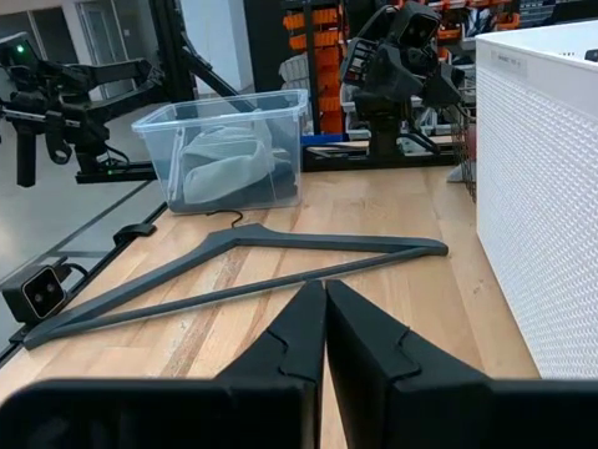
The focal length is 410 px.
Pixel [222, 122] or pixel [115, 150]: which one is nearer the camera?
pixel [222, 122]

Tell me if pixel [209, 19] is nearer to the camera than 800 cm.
yep

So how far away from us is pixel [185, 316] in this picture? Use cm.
40.8 cm

